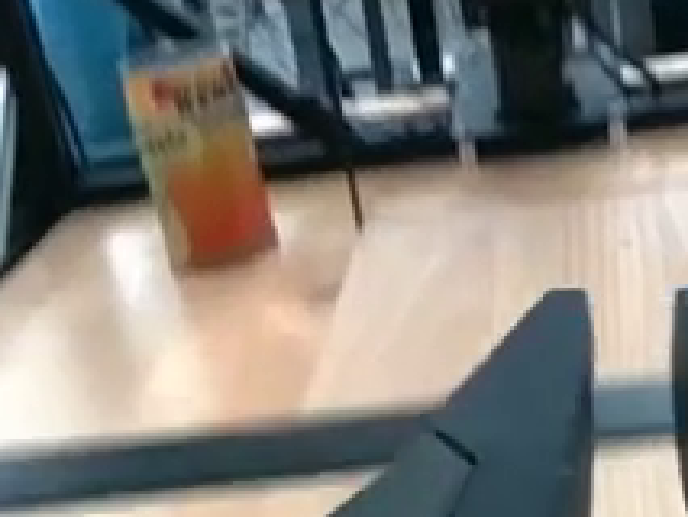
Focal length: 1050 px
Estimate the camera's range to point (612, 466).
(1) 0.17m
(2) 0.32m
=> 2
i need the depth for point (334, 263)
(1) 0.63m
(2) 1.03m
=> 1
How far does point (673, 512) lie from the point of view of this shot?
(1) 0.30m
(2) 0.15m
=> 1
